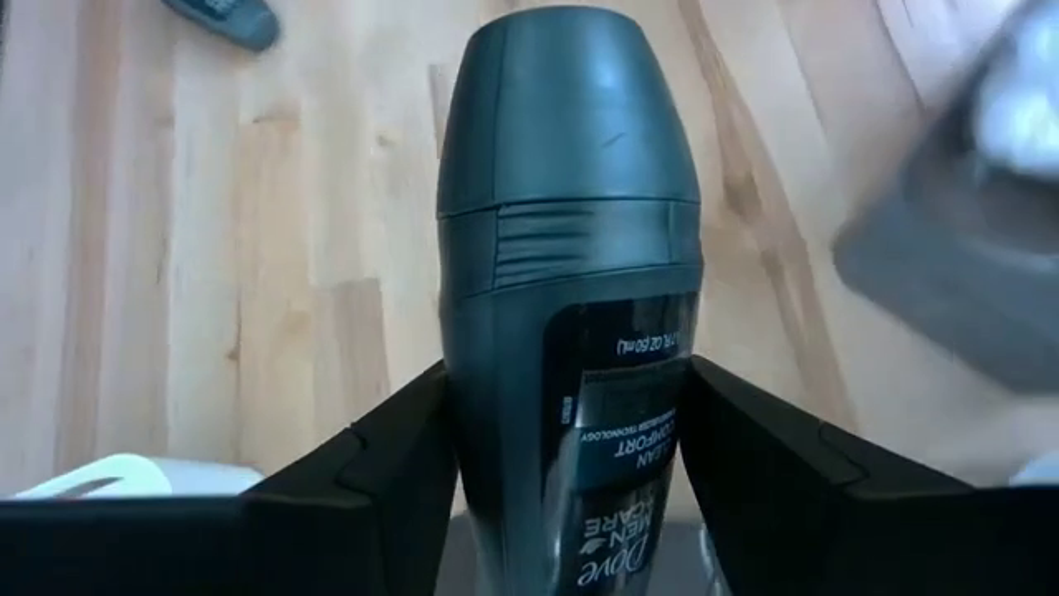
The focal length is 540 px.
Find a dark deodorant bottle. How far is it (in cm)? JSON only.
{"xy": [566, 282], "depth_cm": 7.8}
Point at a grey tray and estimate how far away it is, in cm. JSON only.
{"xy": [977, 249], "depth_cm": 27.2}
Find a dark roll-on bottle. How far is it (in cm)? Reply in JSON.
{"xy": [566, 249], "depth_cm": 7.8}
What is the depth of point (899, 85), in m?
0.301
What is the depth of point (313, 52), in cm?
36.0
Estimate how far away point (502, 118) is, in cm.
8.0
